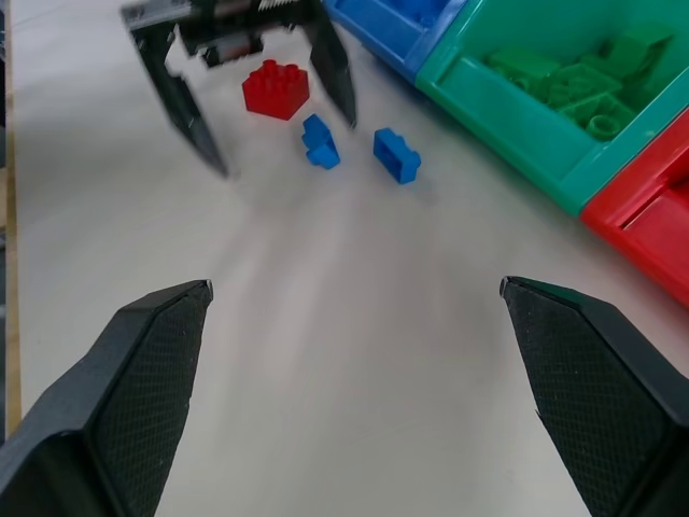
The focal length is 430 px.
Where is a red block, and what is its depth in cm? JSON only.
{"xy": [275, 87], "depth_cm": 25.4}
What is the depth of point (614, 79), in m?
0.250
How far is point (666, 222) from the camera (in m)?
0.155
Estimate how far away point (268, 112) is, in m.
0.263
